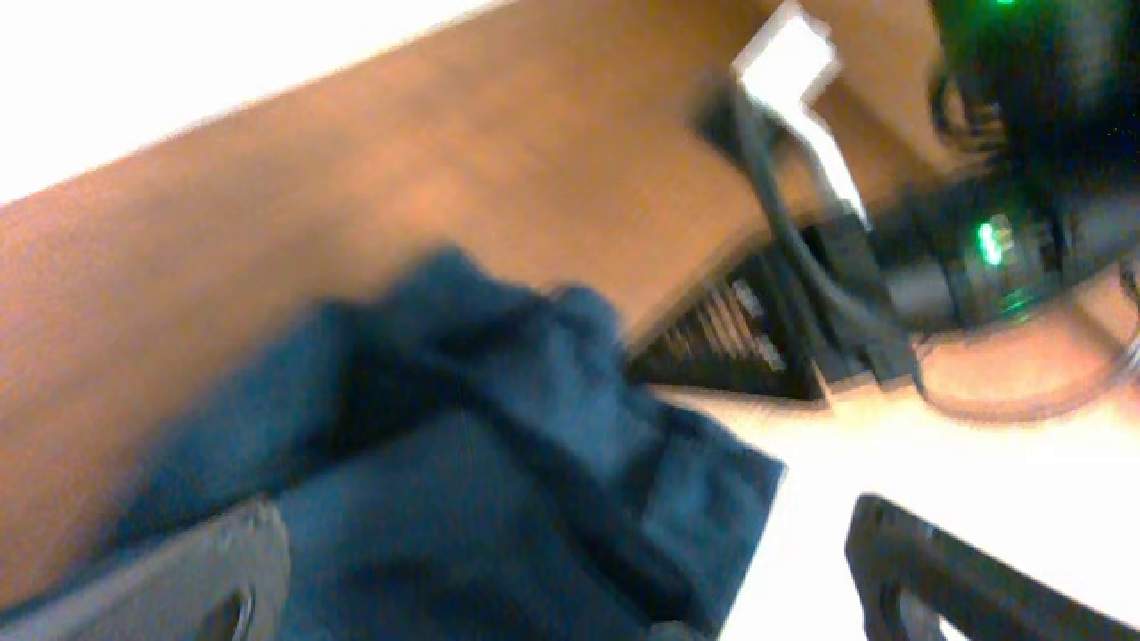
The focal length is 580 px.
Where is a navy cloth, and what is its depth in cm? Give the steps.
Pixel: (517, 504)
Opposite edges: (162, 445), (743, 445)
Size in the image = 743 − 162 = 581 px
Real size ≈ 34.3 cm
Distance = focal length × real size / size in the image = 580 × 34.3 / 581 = 34.2 cm
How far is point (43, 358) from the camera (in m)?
0.28
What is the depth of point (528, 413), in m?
0.33
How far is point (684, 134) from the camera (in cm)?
52.9
